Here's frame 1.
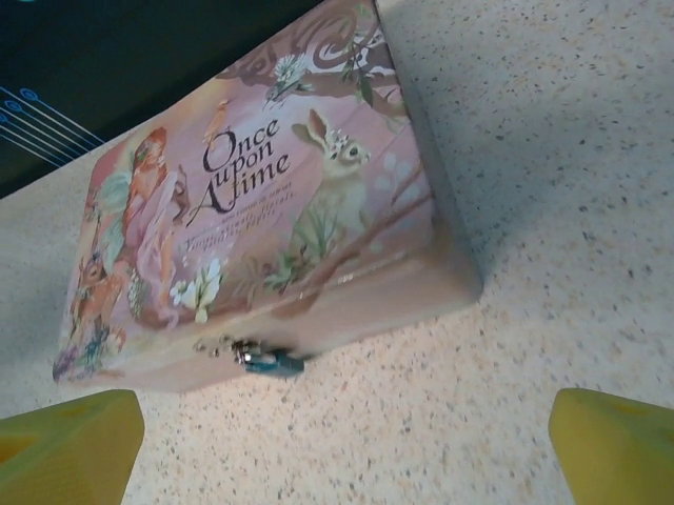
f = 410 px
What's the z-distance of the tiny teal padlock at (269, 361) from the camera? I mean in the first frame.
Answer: About 22 centimetres
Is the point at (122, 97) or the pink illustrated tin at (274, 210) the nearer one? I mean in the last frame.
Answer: The pink illustrated tin at (274, 210)
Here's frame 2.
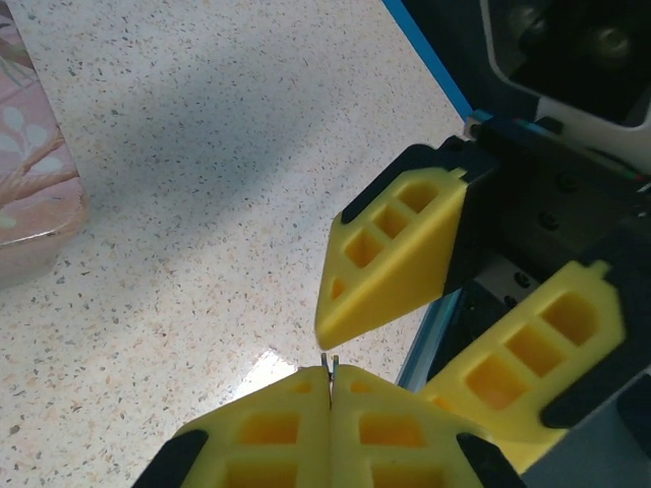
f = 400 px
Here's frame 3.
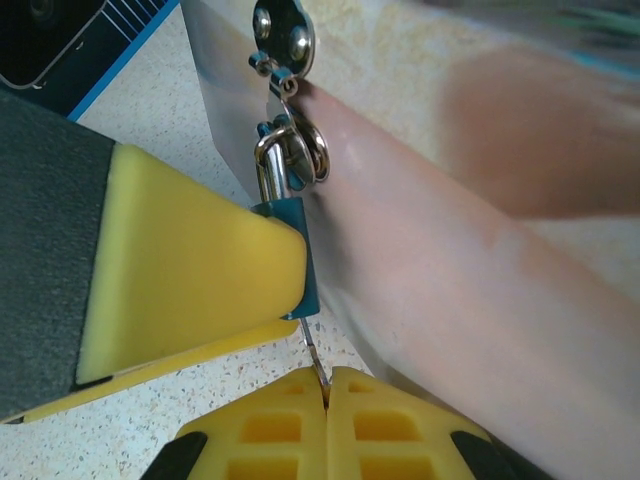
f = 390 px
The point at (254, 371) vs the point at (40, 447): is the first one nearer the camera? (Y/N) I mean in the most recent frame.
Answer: Y
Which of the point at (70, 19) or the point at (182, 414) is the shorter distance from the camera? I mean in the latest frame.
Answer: The point at (70, 19)
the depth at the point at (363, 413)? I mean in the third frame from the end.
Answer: About 23 centimetres
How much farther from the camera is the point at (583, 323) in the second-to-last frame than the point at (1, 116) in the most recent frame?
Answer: 4 centimetres
